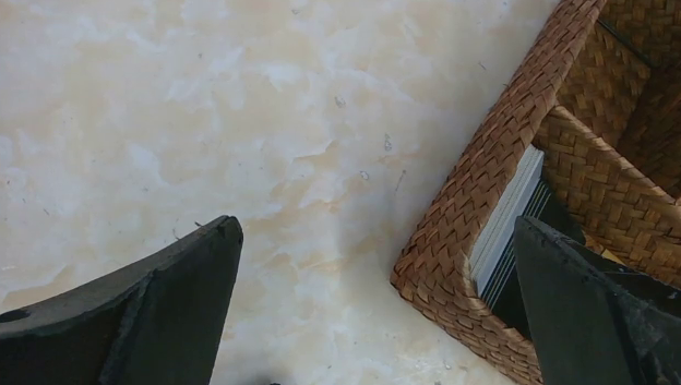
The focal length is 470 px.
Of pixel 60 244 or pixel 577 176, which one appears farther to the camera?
pixel 577 176

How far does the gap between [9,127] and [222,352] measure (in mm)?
153

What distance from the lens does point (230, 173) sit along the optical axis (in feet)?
0.86

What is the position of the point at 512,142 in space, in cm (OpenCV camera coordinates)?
(8.6, -2.5, 22.9)

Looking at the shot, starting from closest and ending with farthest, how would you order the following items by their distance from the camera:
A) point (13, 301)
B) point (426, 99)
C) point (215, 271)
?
point (215, 271) < point (13, 301) < point (426, 99)

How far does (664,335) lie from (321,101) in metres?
0.23

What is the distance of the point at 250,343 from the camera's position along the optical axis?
0.820 ft

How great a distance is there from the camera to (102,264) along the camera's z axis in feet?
0.79

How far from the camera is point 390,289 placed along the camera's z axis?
0.891ft

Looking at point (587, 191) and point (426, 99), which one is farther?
point (426, 99)

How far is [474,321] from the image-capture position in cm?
22.5

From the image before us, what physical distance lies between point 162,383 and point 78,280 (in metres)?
0.16

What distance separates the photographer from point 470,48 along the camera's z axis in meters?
0.31

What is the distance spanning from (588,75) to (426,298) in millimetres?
214

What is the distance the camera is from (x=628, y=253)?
29.2 cm

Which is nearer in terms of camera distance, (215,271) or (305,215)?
(215,271)

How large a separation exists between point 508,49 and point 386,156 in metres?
0.12

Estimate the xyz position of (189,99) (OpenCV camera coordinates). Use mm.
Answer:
(-82, -51, 263)

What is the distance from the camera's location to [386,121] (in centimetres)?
28.8

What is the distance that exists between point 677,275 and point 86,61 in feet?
1.19

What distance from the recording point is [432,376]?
26.9 centimetres

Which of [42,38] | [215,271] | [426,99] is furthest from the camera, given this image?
[426,99]

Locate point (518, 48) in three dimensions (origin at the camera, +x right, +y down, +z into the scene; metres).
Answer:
(0.127, -0.102, 0.321)
